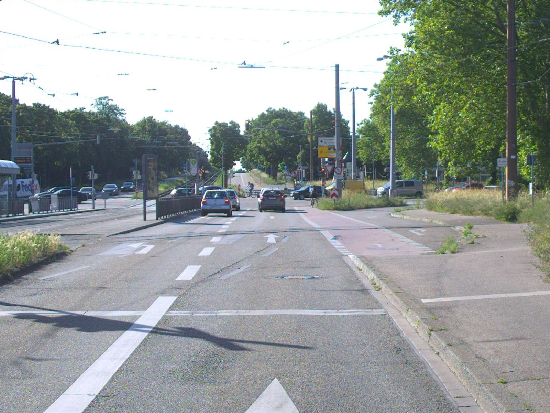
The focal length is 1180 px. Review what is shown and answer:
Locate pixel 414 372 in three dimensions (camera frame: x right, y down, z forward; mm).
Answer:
(1129, 1334, 9529)

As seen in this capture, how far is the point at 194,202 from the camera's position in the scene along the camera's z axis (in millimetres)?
67891

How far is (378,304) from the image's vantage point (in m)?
14.7

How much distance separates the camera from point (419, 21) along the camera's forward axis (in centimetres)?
6170

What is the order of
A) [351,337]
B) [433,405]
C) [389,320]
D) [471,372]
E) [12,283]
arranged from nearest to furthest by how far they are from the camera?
1. [433,405]
2. [471,372]
3. [351,337]
4. [389,320]
5. [12,283]

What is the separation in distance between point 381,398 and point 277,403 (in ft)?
2.55

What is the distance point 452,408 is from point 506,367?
3.24ft

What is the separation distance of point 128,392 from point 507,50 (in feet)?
186

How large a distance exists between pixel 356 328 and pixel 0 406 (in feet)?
17.2

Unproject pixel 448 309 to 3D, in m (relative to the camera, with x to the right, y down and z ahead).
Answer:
(1.90, 1.12, 12.93)

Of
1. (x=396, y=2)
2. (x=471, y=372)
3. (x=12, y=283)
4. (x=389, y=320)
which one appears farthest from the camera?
(x=396, y=2)

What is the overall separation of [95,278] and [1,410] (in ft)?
35.8

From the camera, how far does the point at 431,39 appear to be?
177 feet

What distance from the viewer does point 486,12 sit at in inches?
2261

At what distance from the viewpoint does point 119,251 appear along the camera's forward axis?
25894mm

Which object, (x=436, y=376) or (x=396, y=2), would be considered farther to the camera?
(x=396, y=2)

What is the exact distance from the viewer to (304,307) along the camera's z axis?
14.5m

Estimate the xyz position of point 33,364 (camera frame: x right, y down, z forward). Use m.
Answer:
(-2.04, 1.33, 9.99)

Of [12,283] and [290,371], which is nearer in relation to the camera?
[290,371]

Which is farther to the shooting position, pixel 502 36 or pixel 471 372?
pixel 502 36

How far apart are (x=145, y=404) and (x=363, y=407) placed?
4.93 ft

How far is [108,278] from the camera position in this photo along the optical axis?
19005 mm

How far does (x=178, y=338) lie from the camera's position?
11.6 m
